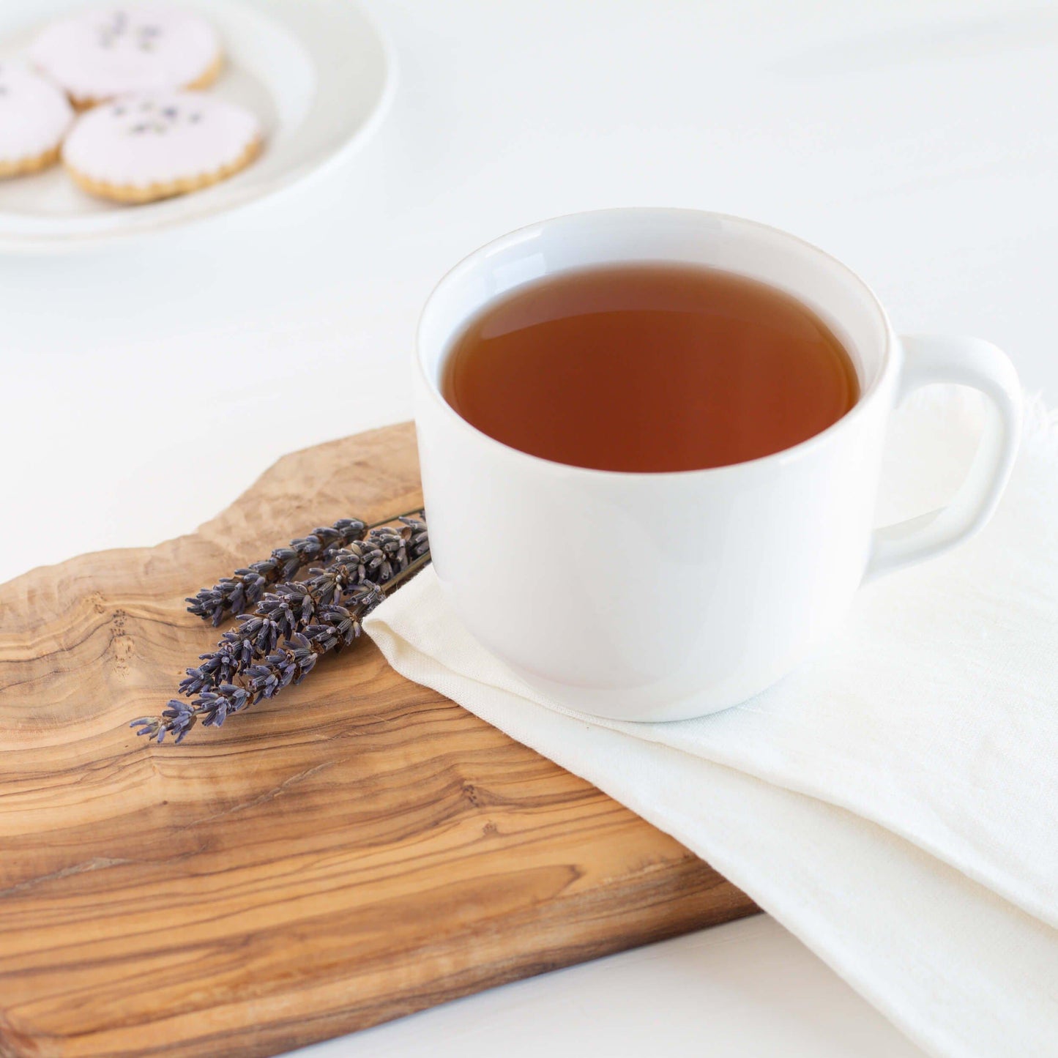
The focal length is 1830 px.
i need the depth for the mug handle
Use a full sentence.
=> The mug handle is at a depth of 349 mm.
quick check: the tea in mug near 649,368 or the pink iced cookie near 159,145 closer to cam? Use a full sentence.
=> Checking the tea in mug near 649,368 against the pink iced cookie near 159,145, the one with less depth is the tea in mug.
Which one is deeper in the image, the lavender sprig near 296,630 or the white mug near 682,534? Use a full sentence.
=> Of the white mug near 682,534 and the lavender sprig near 296,630, the camera is farther from the lavender sprig.
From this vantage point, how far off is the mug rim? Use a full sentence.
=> The depth of the mug rim is 312 mm.
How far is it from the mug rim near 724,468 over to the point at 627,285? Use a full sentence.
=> The distance separating the mug rim near 724,468 and the point at 627,285 is roughly 81 mm.
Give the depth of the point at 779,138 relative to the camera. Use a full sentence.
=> The point at 779,138 is at a depth of 696 mm.
